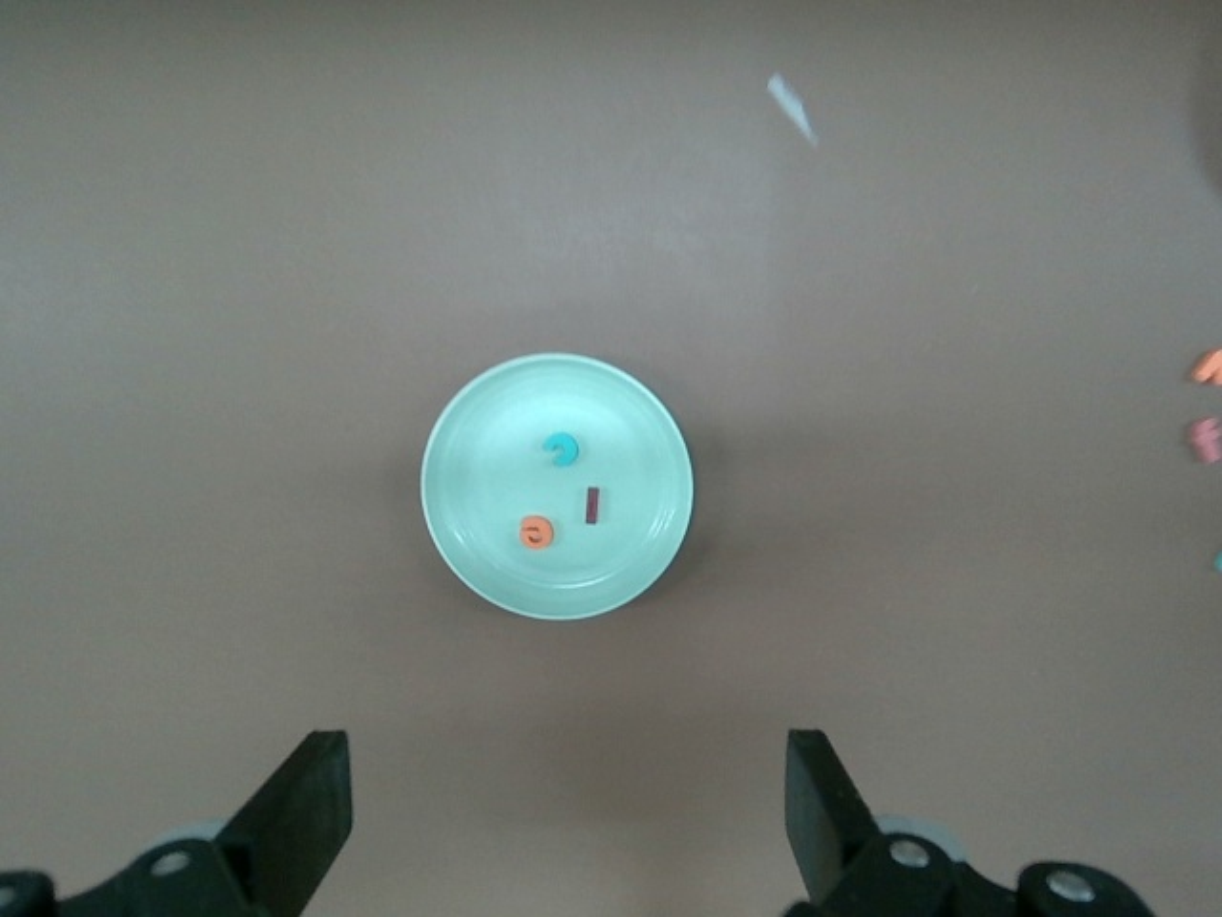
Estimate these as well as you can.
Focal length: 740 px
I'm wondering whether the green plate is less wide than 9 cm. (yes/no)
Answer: no
